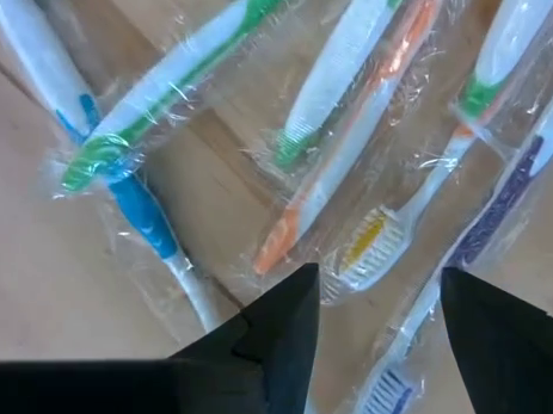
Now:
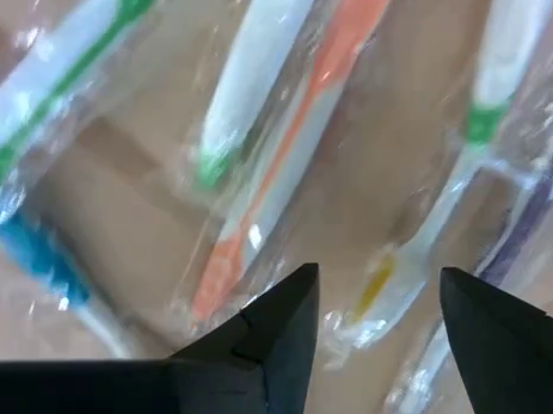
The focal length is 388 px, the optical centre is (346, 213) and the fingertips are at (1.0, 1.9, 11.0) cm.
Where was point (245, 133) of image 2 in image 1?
[318, 125]
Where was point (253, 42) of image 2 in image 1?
[336, 53]
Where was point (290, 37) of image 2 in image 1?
[366, 52]
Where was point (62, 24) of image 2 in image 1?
[197, 31]
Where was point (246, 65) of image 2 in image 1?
[328, 70]
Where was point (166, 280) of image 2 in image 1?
[238, 240]
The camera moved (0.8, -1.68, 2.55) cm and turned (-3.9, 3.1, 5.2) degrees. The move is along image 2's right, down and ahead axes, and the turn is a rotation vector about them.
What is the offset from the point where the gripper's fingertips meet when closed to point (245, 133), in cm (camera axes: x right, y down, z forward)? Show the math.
Same point in image 1: (318, 125)
Lens distortion: small
With the camera's turn undone = (318, 125) rotated by (3.9, -3.1, -5.2) degrees = (287, 100)
Shift in x = 287 - 245 = 42 px
Pixels from centre = 287 - 346 = -59 px
Depth = (focal length * move right - pixels from centre * move ahead) / shift = (388 * 0.8 - (-59) * 2.55) / 42 = (310.4 - (-150.45)) / 42 = 460.85 / 42 = 11.0 cm
Right of the camera = (x - centre x) * depth / focal length = (245 - 346) * 11.0 / 388 = -2.9 cm
Down from the camera = (y - centre y) * depth / focal length = (133 - 213) * 11.0 / 388 = -2.3 cm
Offset = (right, down, depth) - fingertips = (-2.9, -2.3, 11.0) - (1.0, 1.9, 11.0) = (-3.9, -4.2, 0.0) cm
If I closed now, would that point be between the fingertips? no
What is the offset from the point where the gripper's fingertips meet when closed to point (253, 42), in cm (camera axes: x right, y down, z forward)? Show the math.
Same point in image 1: (336, 53)
Lens distortion: small
With the camera's turn undone = (336, 53) rotated by (3.9, -3.1, -5.2) degrees = (298, 23)
Shift in x = 298 - 253 = 45 px
Pixels from centre = 298 - 346 = -48 px
Depth = (focal length * move right - pixels from centre * move ahead) / shift = (388 * 0.8 - (-48) * 2.55) / 45 = (310.4 - (-122.4)) / 45 = 432.8 / 45 = 9.6 cm
Right of the camera = (x - centre x) * depth / focal length = (253 - 346) * 9.6 / 388 = -2.3 cm
Down from the camera = (y - centre y) * depth / focal length = (42 - 213) * 9.6 / 388 = -4.2 cm
Offset = (right, down, depth) - fingertips = (-2.3, -4.2, 9.6) - (1.0, 1.9, 11.0) = (-3.3, -6.1, -1.4) cm
If I closed now, would that point be between the fingertips? no
